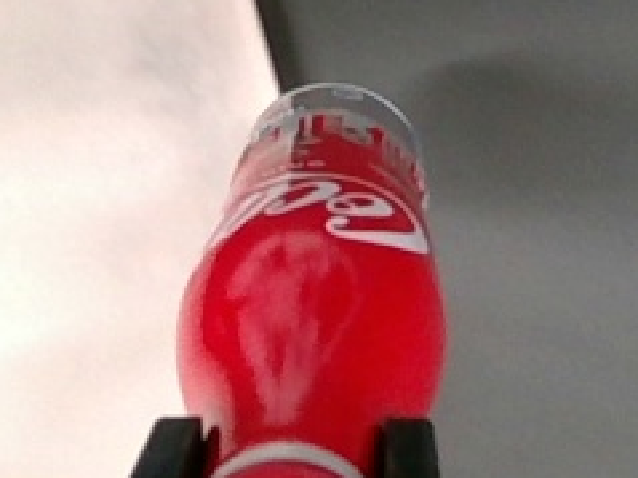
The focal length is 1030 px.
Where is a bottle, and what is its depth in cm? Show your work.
Pixel: (310, 329)
Opposite edges: (189, 405), (429, 409)
Size in pixels = sqrt((429 - 189)^2 + (409 - 405)^2) = 240 px
Physical size ≈ 3.8 cm
Distance = focal length * physical size / size in pixels = 1030 * 3.8 / 240 = 16.3 cm
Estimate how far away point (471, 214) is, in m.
0.366
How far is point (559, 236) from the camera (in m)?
0.364
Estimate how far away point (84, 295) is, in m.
0.379
